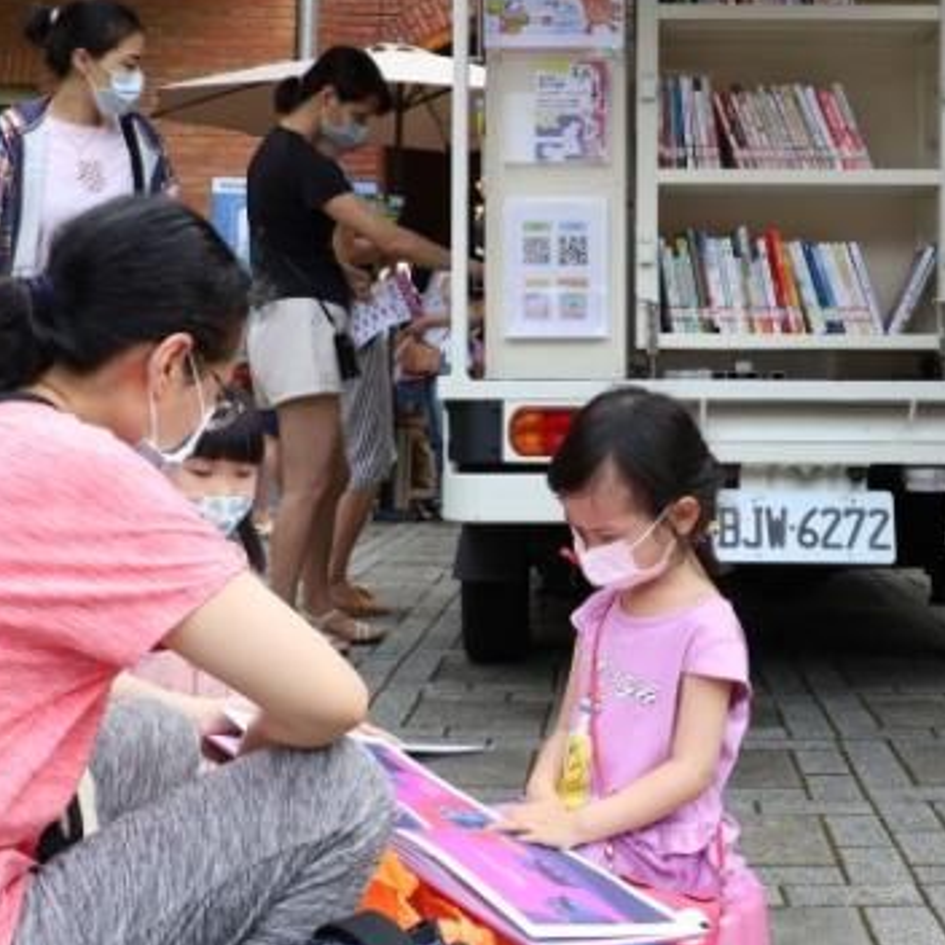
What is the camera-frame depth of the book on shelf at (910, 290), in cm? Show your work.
Opposite edges: (936, 244), (894, 335)
True size across the view: about 31.2 cm
Apparent size = sqrt((936 - 894)^2 + (335 - 244)^2) = 100 px
Focal length: about 1830 px
Distance = focal length * true size / apparent size = 1830 * 31.2 / 100 = 571.0 cm
